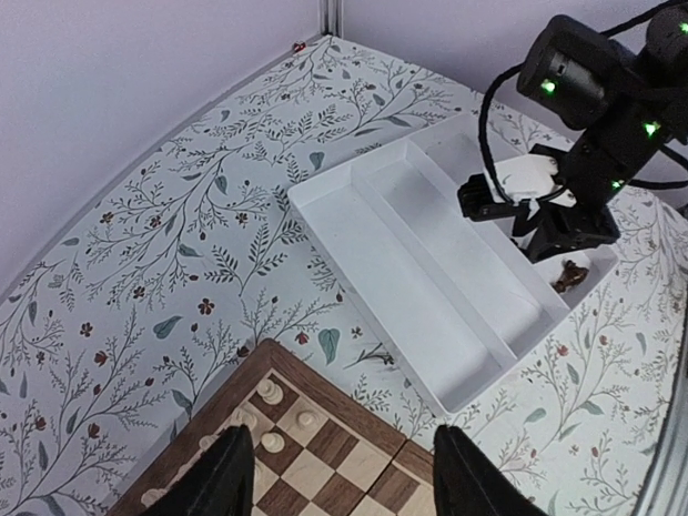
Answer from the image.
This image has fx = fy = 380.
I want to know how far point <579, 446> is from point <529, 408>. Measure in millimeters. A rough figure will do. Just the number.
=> 68
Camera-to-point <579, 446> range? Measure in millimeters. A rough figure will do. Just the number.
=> 278
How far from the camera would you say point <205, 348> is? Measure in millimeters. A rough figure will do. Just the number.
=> 329
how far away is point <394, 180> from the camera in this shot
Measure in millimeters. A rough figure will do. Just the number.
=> 423
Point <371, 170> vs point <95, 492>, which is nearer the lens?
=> point <95, 492>
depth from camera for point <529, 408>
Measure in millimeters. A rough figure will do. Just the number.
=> 300
